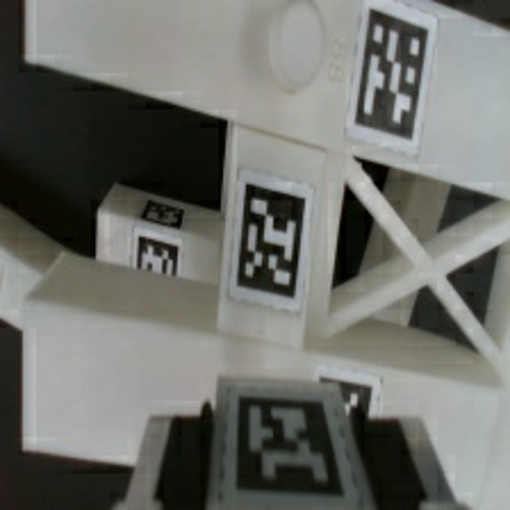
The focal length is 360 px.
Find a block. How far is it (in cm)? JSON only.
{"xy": [137, 228], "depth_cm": 18.4}
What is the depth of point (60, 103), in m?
0.199
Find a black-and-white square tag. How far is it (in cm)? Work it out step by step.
Position in the image: (395, 42)
Opposite edges: (356, 71), (428, 80)
Span in pixels = √((428 - 356)² + (80 - 71)²) = 73 px
Physical span ≈ 2.5 cm
Distance = focal length × physical span / span in pixels = 360 × 2.5 / 73 = 12.3 cm
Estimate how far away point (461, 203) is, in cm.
22.8
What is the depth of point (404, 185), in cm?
20.3
